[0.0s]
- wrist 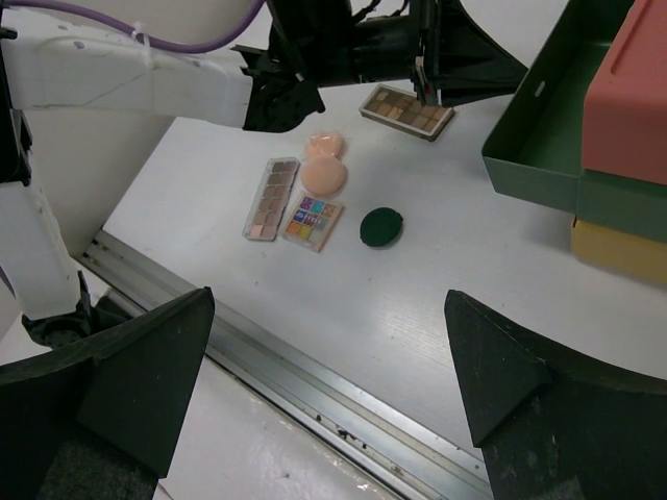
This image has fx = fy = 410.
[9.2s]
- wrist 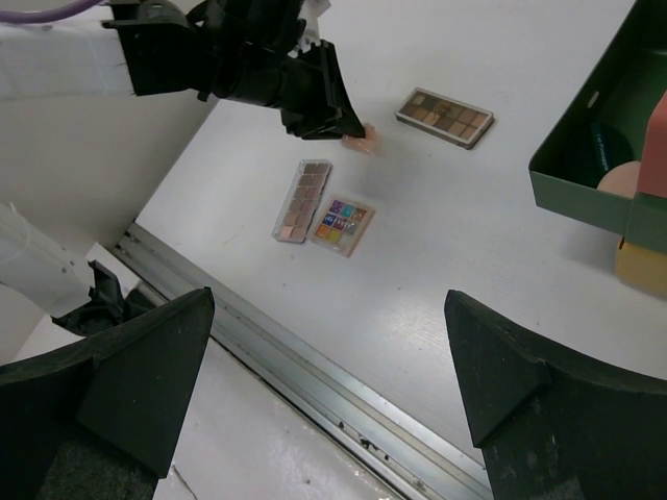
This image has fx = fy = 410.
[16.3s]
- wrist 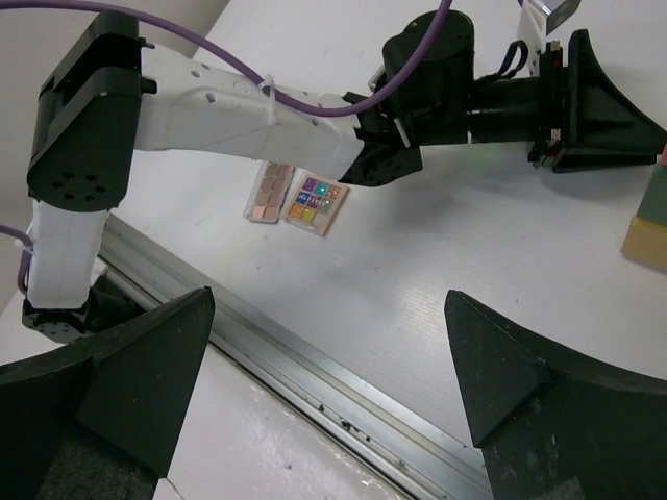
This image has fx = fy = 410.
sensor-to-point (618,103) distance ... 325 mm.
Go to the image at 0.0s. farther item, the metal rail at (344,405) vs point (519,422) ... The metal rail at (344,405).
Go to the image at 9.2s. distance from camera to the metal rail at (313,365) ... 472 mm.
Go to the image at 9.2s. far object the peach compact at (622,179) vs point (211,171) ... Point (211,171).
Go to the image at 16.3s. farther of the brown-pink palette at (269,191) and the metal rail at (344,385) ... The brown-pink palette.
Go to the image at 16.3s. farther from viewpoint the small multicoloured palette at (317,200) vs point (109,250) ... Point (109,250).
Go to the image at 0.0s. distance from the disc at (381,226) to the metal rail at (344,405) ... 204 mm.
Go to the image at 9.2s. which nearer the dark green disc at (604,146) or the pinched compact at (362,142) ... The dark green disc.
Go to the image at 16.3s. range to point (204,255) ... 569 mm.
